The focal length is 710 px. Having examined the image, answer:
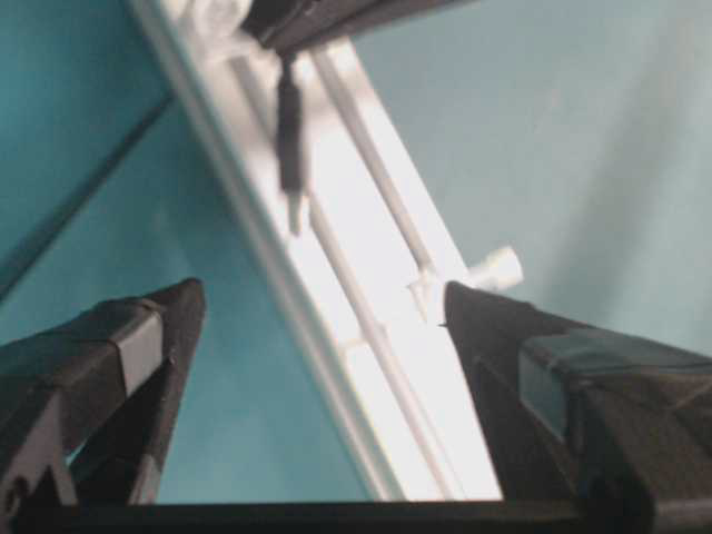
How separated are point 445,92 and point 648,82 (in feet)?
0.395

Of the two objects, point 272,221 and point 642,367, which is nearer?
point 642,367

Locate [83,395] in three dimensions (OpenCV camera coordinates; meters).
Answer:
(-0.034, 0.018, 0.094)

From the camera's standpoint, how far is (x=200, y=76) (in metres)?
0.230

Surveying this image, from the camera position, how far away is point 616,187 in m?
0.324

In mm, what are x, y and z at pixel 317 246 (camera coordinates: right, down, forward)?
(-8, -5, 229)

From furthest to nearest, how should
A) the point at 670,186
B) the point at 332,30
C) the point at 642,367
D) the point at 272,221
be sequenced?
the point at 670,186 > the point at 272,221 > the point at 332,30 > the point at 642,367

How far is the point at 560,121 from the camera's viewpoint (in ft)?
1.055

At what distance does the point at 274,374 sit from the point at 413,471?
5.6 centimetres

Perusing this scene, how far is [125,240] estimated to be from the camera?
0.765 feet

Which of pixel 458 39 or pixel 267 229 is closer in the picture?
pixel 267 229

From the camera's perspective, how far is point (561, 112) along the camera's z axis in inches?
12.73

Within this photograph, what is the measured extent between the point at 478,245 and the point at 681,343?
0.357 ft

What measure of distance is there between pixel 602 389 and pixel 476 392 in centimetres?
6.3

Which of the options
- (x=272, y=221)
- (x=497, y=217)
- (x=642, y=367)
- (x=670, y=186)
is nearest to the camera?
(x=642, y=367)

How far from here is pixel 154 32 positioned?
9.87 inches

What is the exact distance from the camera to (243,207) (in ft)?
0.790

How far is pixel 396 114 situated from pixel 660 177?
0.140m

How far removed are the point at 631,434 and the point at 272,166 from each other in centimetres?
17.0

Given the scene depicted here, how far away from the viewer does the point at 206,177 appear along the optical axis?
9.89 inches

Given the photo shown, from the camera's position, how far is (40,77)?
0.781 feet

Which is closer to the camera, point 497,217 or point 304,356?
point 304,356

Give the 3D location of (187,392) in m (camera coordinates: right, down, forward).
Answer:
(-0.050, 0.042, 0.227)
